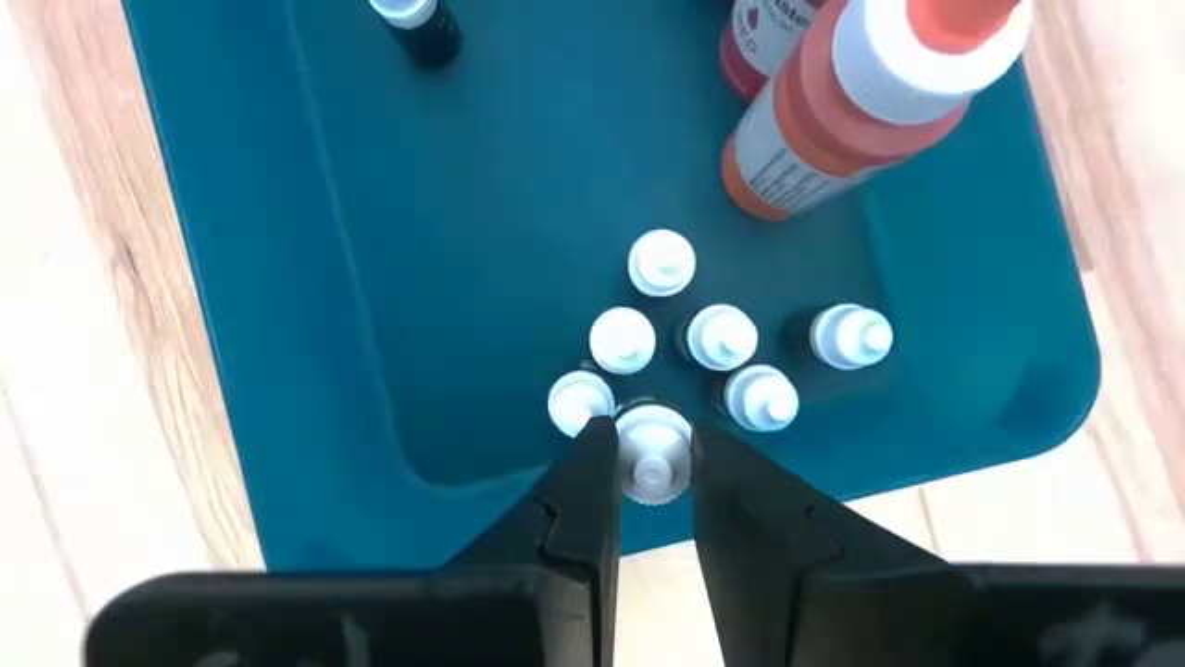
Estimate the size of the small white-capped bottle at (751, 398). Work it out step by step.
Physical size ≈ 1.9 cm
Edge pixels: (724, 398), (797, 398)
Size in pixels = 797 - 724 = 73 px
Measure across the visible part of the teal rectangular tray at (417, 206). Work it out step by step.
Physical size ≈ 19.0 cm
Edge pixels: (200, 295), (1045, 159)
Size in pixels = √((1045 - 200)² + (295 - 159)²) = 856 px
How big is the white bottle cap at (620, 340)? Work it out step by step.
Physical size ≈ 1.8 cm
Edge pixels: (589, 340), (656, 340)
Size in pixels = 656 - 589 = 67 px
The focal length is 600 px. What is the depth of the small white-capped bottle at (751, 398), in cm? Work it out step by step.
Depth = focal length · physical size / size in pixels = 600 · 1.9 / 73 = 15.6 cm
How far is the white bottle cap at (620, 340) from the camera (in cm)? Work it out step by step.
Depth = focal length · physical size / size in pixels = 600 · 1.8 / 67 = 16.1 cm
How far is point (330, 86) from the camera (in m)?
0.197
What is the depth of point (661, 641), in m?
0.198
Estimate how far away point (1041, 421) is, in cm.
13.4
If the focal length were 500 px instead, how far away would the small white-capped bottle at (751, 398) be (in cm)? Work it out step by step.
Depth = focal length · physical size / size in pixels = 500 · 1.9 / 73 = 13.0 cm
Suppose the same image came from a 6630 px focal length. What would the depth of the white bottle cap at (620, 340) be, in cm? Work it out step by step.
Depth = focal length · physical size / size in pixels = 6630 · 1.8 / 67 = 178.1 cm
